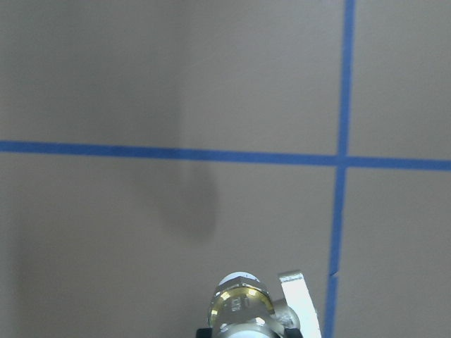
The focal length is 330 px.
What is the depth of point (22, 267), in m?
0.308
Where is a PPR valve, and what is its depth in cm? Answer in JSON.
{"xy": [243, 311], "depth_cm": 18.9}
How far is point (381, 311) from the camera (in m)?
0.324
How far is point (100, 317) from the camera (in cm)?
31.3
